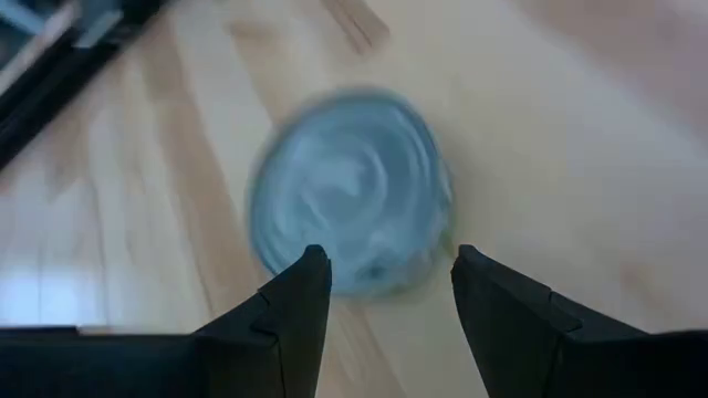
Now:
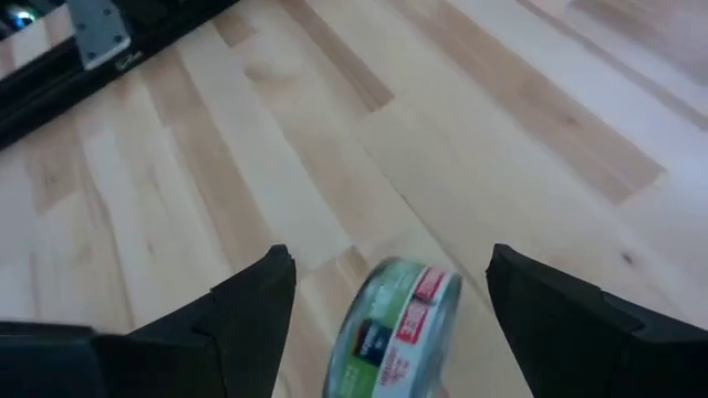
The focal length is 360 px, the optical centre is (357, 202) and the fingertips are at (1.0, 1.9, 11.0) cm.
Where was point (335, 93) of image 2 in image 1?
[320, 39]
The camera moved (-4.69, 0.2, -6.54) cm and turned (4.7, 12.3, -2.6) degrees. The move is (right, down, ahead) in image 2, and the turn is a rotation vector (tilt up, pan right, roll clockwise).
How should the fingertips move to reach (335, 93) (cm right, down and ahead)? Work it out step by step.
In image 1: (320, 39)
Lens distortion: small
Without the rotation = (320, 39) rotated by (-4.7, -12.3, 2.6) degrees = (249, 64)
Parallax in x = 249 - 335 = -86 px
Pixels from centre = 249 - 357 = -108 px
Depth = (focal length * move right - pixels from centre * move ahead) / parallax = (360 * (-4.69) - (-108) * (-6.54)) / (-86) = (-1688.4 - 706.32) / (-86) = -2394.72 / (-86) = 27.8 cm
Right of the camera = (x - centre x) * depth / focal length = (335 - 357) * 27.8 / 360 = -1.7 cm
Down from the camera = (y - centre y) * depth / focal length = (93 - 202) * 27.8 / 360 = -8.4 cm
From the fingertips = (right, down, depth) - fingertips = (-1.7, -8.4, 27.8) - (1.0, 1.9, 11.0) = (-2.7, -10.3, 16.8) cm
Would closing now pinch that exact spot? no
